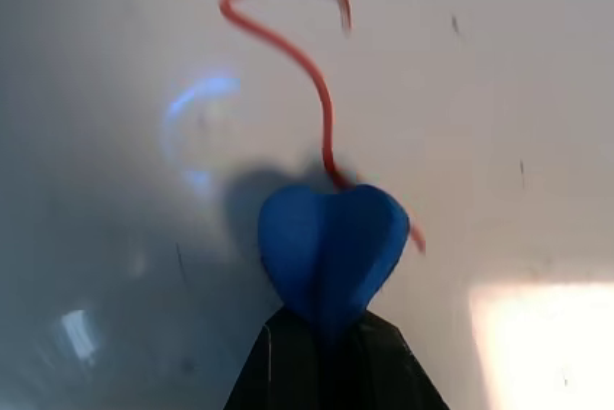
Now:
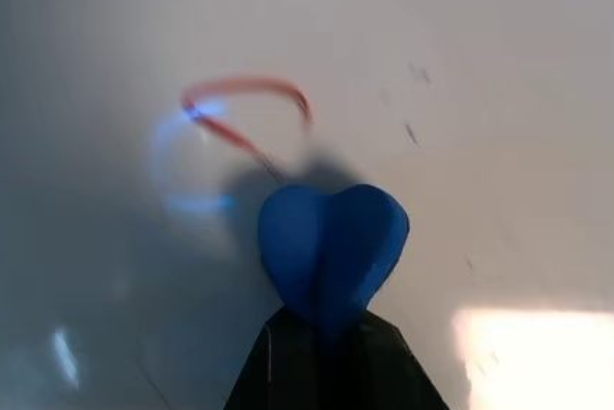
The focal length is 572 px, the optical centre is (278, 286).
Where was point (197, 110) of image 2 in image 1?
[233, 9]
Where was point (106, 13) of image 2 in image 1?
out of view
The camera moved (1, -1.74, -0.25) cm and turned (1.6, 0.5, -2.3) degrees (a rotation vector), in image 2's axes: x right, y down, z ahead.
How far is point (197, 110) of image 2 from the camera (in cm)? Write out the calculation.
Match in image 1: (233, 9)
Lens distortion: small
With the camera's turn undone = (233, 9) rotated by (-1.6, -0.5, 2.3) degrees = (239, 27)
Parallax in y = 27 - 110 = -83 px
Pixels from centre = 27 - 286 = -259 px
Depth = (focal length * move down - pixels from centre * move ahead) / parallax = (572 * (-1.74) - (-259) * (-0.25)) / (-83) = (-995.28 - 64.75) / (-83) = -1060.03 / (-83) = 12.8 cm
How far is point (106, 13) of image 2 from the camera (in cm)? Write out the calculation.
Match in image 1: out of view, so can't triangulate
Depth ≈ 12.1 cm
